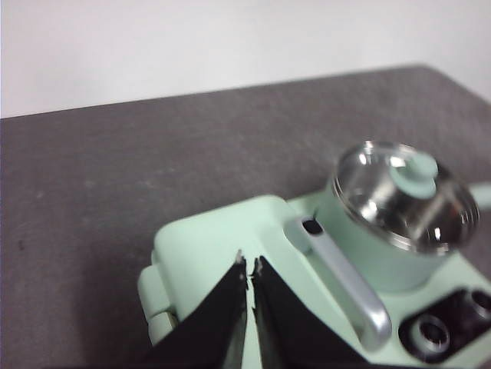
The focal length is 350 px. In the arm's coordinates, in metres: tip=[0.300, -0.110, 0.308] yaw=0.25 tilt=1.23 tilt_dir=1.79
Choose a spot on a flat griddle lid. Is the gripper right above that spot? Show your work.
Flat griddle lid: at (215, 242)
Where the gripper would land: below the picture
Offset right in the picture ~ -0.022 m
Offset up in the picture ~ 0.156 m
Picture right, in the arm's axes = (cos(yaw), sin(yaw)) = (cos(0.25), sin(0.25)) = (0.969, 0.247)
Picture up, in the arm's axes = (-sin(yaw), cos(yaw)) = (-0.247, 0.969)
Move = offset right * picture right + offset up * picture up = -0.022 * (0.969, 0.247) + 0.156 * (-0.247, 0.969) = (-0.060, 0.146) m
Goal = tip + move = (0.300, -0.110) + (-0.060, 0.146) = (0.240, 0.036) m
Length of the move = sqrt((-0.060)**2 + 0.146**2) = 0.158 m
Lined up (within 0.02 m)? 0.158 >= 0.02, so no
